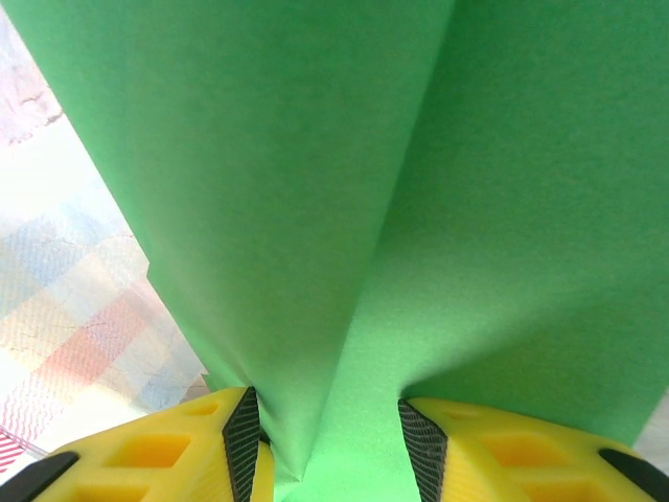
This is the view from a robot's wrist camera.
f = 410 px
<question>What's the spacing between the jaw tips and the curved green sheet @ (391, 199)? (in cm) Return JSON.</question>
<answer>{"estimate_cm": 5.6}</answer>
